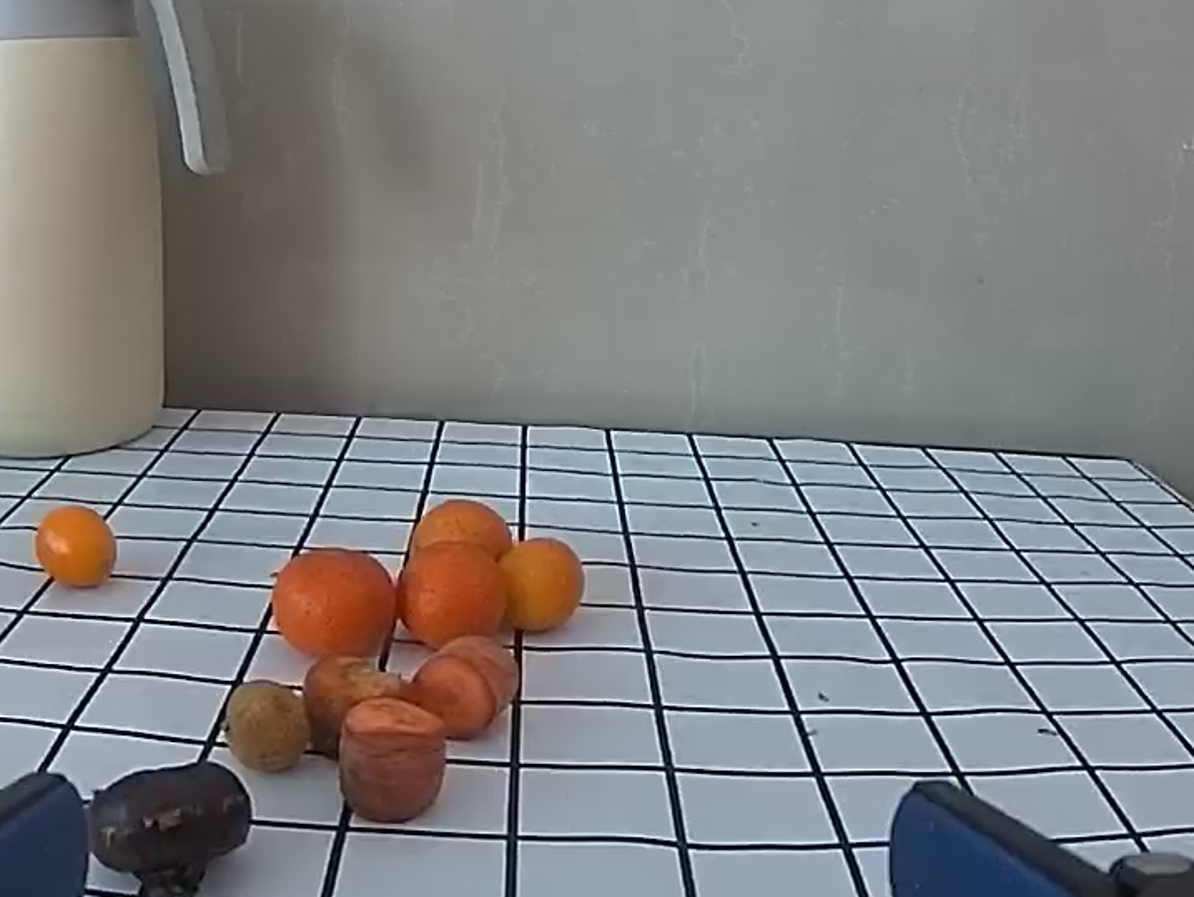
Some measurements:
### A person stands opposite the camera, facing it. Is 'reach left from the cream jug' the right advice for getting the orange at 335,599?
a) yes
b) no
a

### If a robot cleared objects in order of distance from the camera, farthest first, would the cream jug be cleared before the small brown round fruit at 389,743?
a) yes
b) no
a

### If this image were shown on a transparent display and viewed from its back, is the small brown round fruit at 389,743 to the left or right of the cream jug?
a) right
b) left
b

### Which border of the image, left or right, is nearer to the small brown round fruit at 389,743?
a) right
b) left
b

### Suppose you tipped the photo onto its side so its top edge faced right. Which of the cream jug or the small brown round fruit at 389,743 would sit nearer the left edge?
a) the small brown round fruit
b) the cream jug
a

